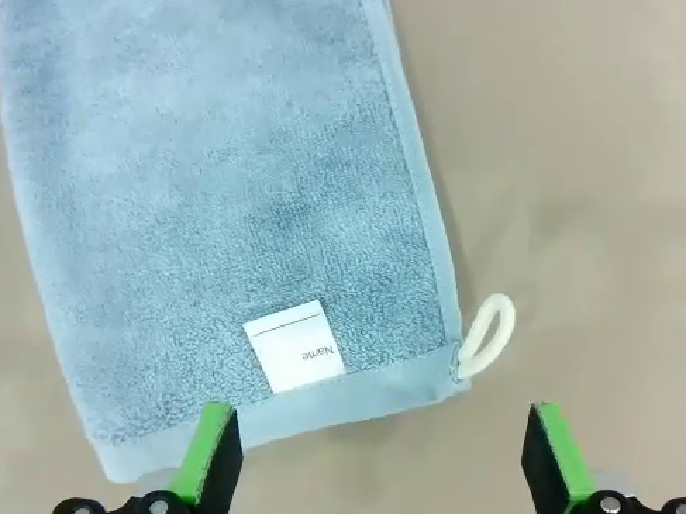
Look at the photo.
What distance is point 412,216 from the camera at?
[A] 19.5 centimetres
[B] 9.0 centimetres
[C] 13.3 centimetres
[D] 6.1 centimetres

A

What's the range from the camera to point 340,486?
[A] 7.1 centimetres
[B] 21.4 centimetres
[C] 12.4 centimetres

B

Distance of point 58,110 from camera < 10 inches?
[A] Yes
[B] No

A

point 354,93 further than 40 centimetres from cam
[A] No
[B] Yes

A

